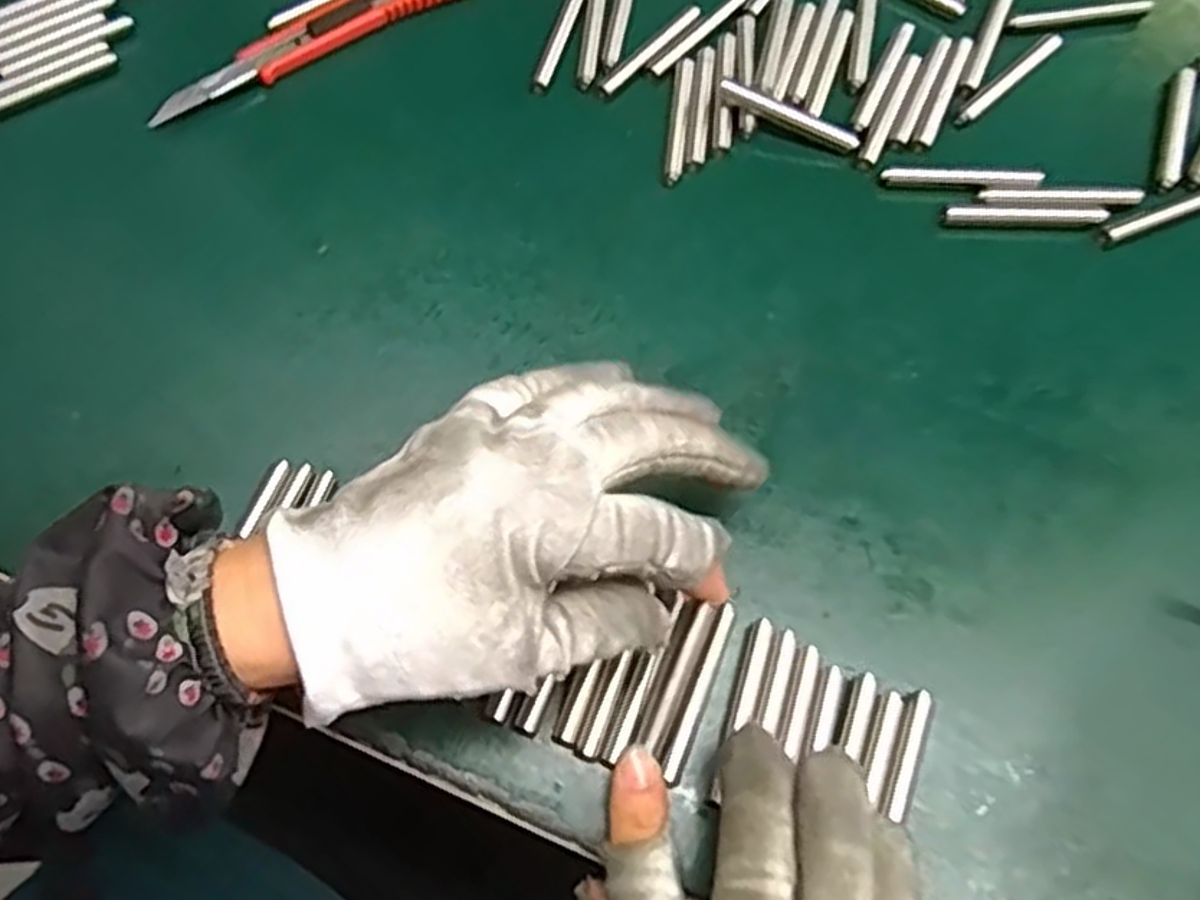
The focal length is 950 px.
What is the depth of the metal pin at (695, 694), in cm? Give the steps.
Endpoints: (725, 604), (668, 786)
Actual size ≈ 5.9 cm
Apparent size = √((725 - 668)² + (786 - 604)²) = 191 px
Distance from the camera = focal length × actual size / apparent size = 950 × 5.9 / 191 = 29.3 cm
